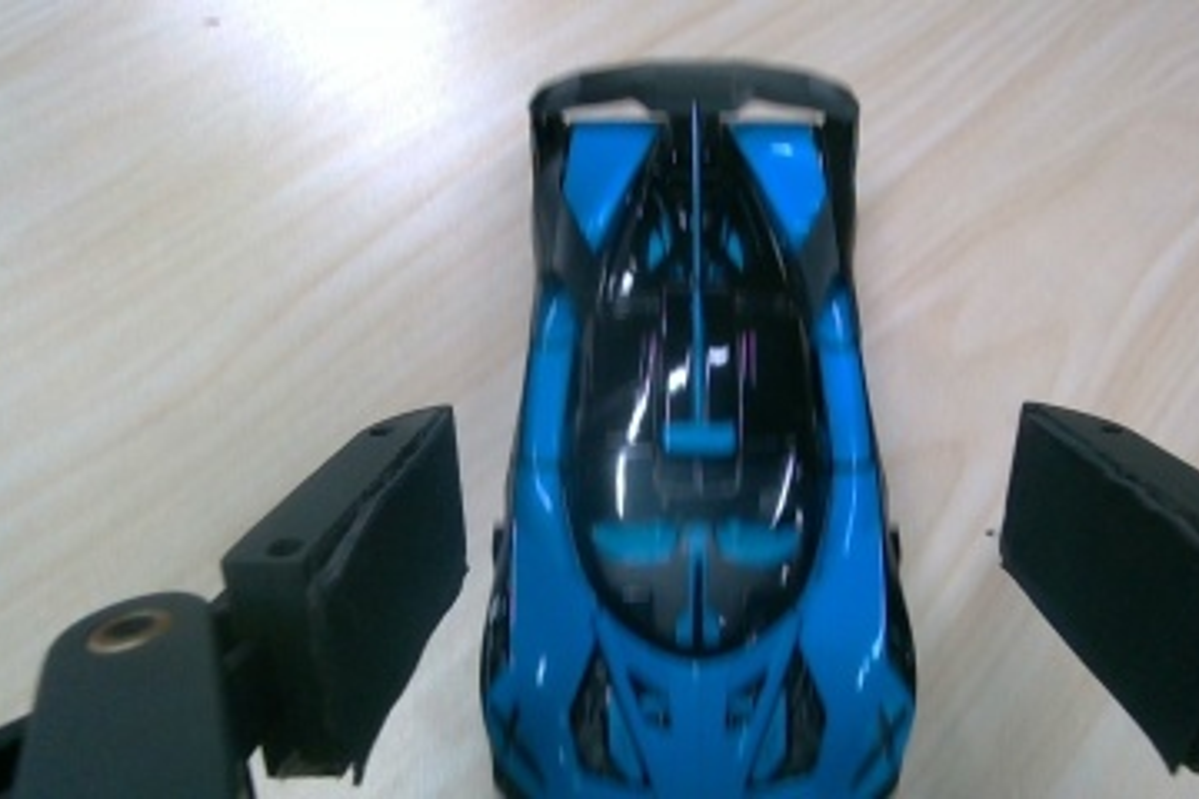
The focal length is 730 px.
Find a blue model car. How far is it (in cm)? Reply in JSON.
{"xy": [701, 640], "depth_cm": 10.6}
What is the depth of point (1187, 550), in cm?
6.3
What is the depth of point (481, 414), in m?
0.154
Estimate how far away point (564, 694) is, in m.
0.102
